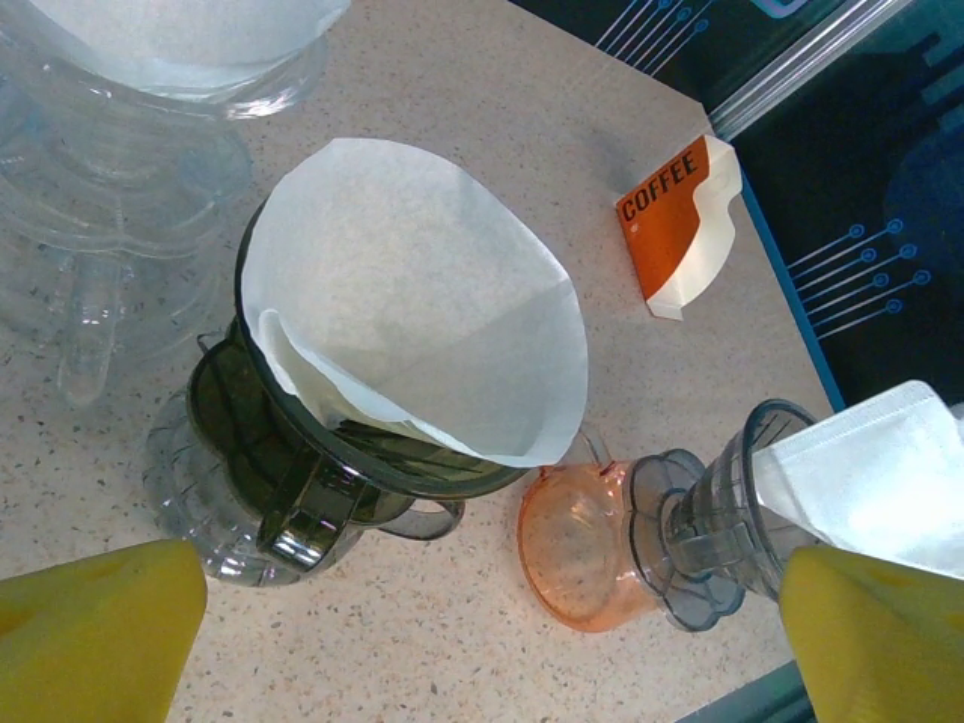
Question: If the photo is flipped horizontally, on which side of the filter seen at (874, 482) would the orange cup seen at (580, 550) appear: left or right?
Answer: right

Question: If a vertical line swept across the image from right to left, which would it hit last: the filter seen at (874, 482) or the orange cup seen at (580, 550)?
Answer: the orange cup

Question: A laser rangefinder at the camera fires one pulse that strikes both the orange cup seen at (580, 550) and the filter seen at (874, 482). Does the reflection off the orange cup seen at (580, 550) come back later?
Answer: yes

